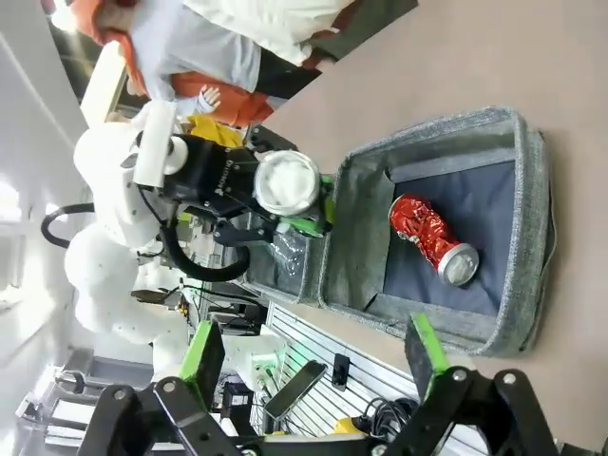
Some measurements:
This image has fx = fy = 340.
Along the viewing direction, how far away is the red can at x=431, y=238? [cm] 36.1
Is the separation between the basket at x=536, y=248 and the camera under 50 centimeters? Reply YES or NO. YES
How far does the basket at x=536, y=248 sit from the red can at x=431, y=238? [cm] 13.1
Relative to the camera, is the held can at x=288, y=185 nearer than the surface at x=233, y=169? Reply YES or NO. YES
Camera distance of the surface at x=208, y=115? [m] 1.356
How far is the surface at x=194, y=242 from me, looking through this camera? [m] 2.934
